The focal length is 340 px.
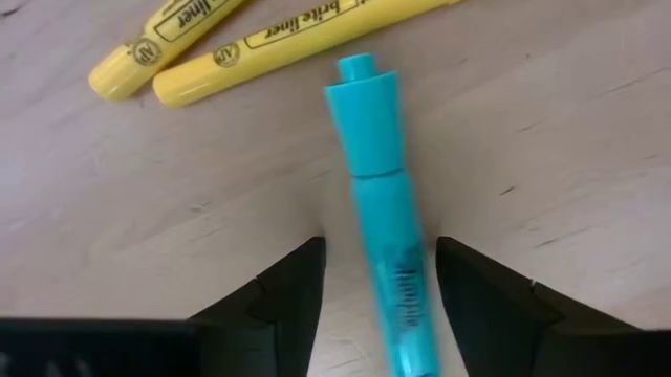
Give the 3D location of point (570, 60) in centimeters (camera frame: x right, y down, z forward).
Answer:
(6.6, -3.7, 9.5)

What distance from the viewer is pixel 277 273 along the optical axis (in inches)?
2.98

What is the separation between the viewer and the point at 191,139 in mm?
96

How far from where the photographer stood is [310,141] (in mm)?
99

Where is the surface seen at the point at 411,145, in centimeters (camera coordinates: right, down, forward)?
(2.2, -1.4, 10.1)

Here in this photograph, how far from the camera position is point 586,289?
123mm

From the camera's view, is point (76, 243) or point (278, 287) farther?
point (76, 243)

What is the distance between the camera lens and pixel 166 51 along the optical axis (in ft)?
0.272

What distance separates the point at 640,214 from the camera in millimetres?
113

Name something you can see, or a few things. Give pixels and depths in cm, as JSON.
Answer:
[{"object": "teal marker", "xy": [380, 199], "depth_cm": 9.3}]

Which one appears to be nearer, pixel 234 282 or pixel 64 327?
pixel 64 327

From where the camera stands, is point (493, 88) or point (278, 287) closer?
point (278, 287)

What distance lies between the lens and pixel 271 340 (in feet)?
0.205

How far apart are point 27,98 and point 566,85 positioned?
149mm

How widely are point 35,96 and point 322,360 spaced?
0.122 metres

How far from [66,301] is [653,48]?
0.196 metres

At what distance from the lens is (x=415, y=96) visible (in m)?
0.096

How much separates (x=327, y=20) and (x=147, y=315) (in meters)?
0.110
